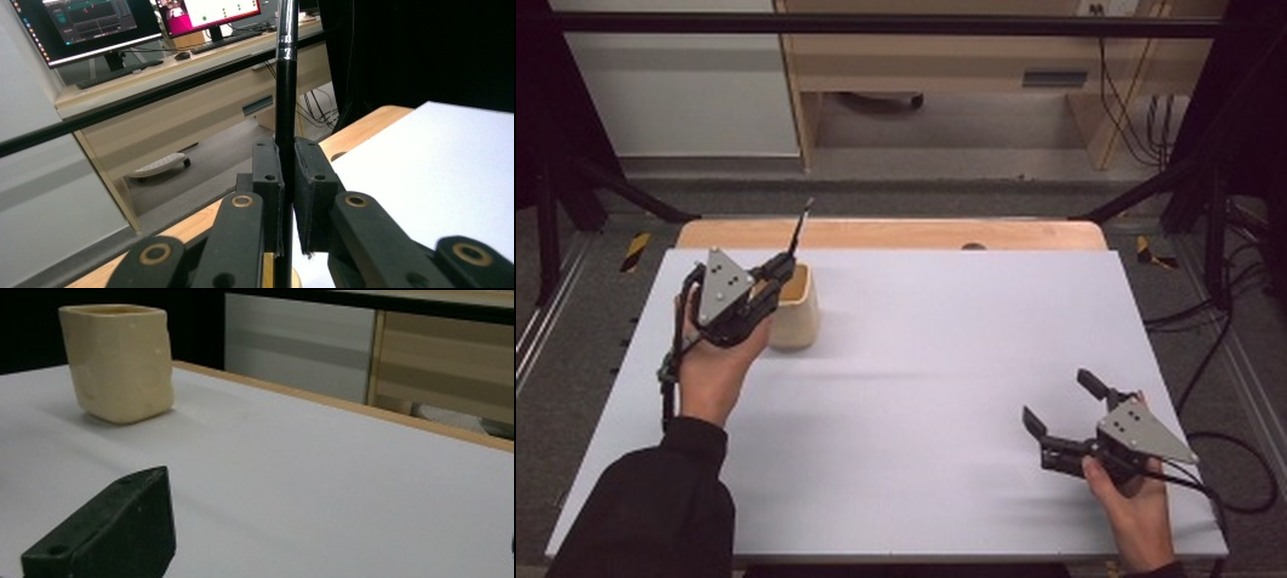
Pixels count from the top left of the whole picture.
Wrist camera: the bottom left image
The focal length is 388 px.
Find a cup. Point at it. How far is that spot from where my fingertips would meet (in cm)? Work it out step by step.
Where the fingertips would meet: at (339, 481), depth ≈ 11.2 cm
Cup: at (118, 360), depth ≈ 36.8 cm
Forward = object depth − fingertip depth = 36.8 − 11.2 = 25.6 cm
Right of the fingertips ≈ -19.1 cm
Down from the fingertips ≈ -10.0 cm
Total distance = √(forward² + right² + down²) = √(25.6² + (-19.1)² + (-10.0)²) = 33.5 cm
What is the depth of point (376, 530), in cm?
26.5
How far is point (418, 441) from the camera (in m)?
0.41
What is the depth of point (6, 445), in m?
0.34
